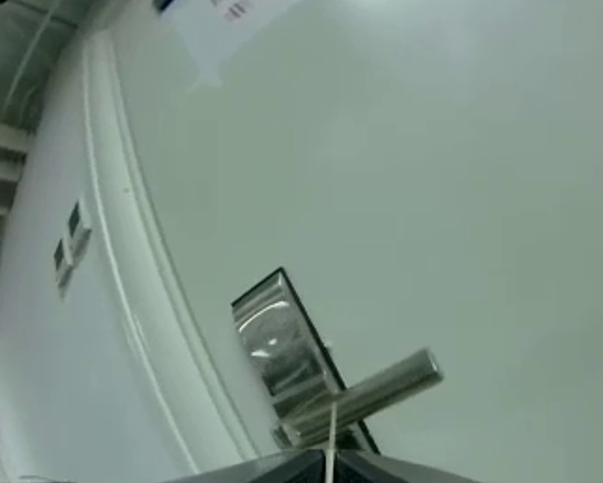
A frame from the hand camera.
lens-to-surface at <235, 283> distance: 26.4 cm
the surface at <238, 397> range from camera: 24.5 cm
camera-to-surface at <577, 412> distance: 11.0 cm
range the surface at <235, 283> to the surface at <426, 377>: 18.6 cm
